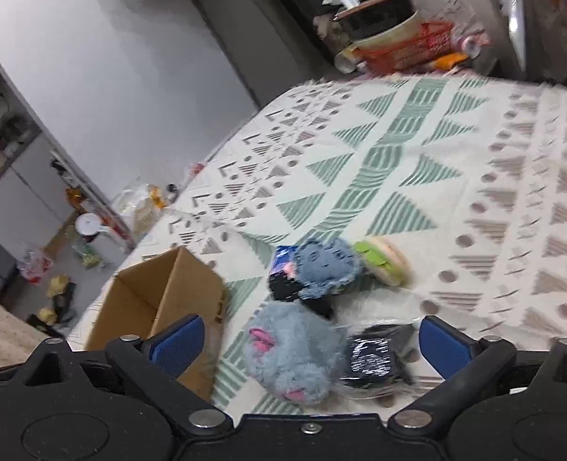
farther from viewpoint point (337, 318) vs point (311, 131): point (311, 131)
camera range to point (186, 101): 157.7 cm
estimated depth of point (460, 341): 9.6 cm
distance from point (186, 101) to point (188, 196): 108.0 cm
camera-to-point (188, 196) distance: 69.2 cm
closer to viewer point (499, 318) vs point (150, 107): point (499, 318)
